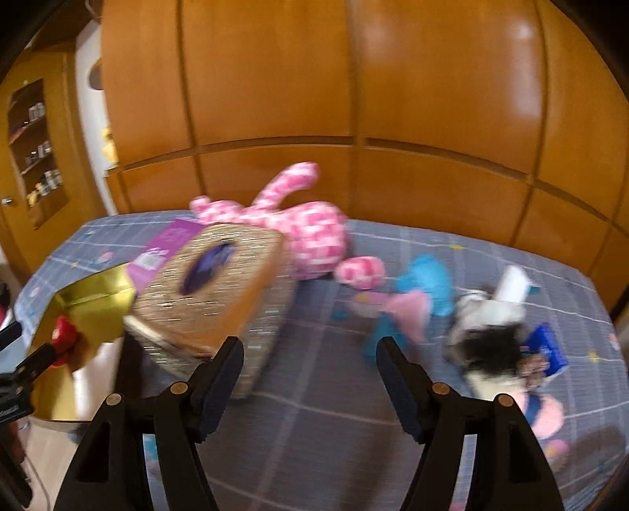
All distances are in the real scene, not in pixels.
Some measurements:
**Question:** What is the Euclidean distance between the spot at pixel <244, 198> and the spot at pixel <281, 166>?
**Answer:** 0.129 m

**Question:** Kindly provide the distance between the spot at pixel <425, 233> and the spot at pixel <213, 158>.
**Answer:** 0.492 m

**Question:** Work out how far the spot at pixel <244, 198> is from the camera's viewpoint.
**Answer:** 0.540 m

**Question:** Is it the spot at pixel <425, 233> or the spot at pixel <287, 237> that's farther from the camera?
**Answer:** the spot at pixel <425, 233>

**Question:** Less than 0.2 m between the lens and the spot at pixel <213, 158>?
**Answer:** no

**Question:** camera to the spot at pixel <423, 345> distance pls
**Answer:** 0.252 m

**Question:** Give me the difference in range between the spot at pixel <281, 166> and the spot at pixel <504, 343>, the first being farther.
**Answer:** 0.307 m

